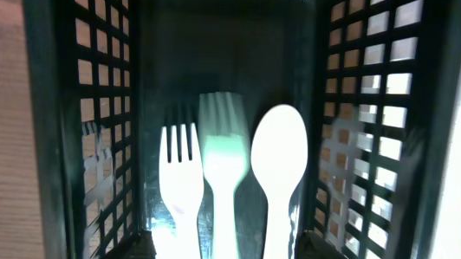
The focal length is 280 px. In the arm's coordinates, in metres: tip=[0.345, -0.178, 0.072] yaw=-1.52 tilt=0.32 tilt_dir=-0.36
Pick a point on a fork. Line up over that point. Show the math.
Fork: pixel (181, 180)
Where the gripper would land: (203, 185)
Error right in the picture ≈ -0.012 m
Error up in the picture ≈ 0.003 m
Picture right, in the arm's axes = (cos(yaw), sin(yaw)) = (cos(-1.52), sin(-1.52)) = (0.051, -0.999)
Picture up, in the arm's axes = (-sin(yaw), cos(yaw)) = (0.999, 0.051)
Move = error right · picture right + error up · picture up = -0.012 · (0.051, -0.999) + 0.003 · (0.999, 0.051) = (0.002, 0.012) m
Goal = tip + move = (0.345, -0.178) + (0.002, 0.012) = (0.347, -0.166) m
Distance to move = √(0.002² + 0.012²) = 0.012 m
Lined up already (within 0.02 m)? 0.012 < 0.02, so yes
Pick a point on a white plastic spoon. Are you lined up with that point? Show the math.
White plastic spoon: pixel (280, 145)
Where the gripper would land: (203, 185)
Error right in the picture ≈ 0.043 m
Error up in the picture ≈ 0.024 m
Picture right, in the arm's axes = (cos(yaw), sin(yaw)) = (cos(-1.52), sin(-1.52)) = (0.051, -0.999)
Picture up, in the arm's axes = (-sin(yaw), cos(yaw)) = (0.999, 0.051)
Move = error right · picture right + error up · picture up = 0.043 · (0.051, -0.999) + 0.024 · (0.999, 0.051) = (0.026, -0.042) m
Goal = tip + move = (0.345, -0.178) + (0.026, -0.042) = (0.371, -0.220) m
Distance to move = √(0.026² + (-0.042)²) = 0.049 m
Lined up (within 0.02 m)? 0.049 ≥ 0.02, so no
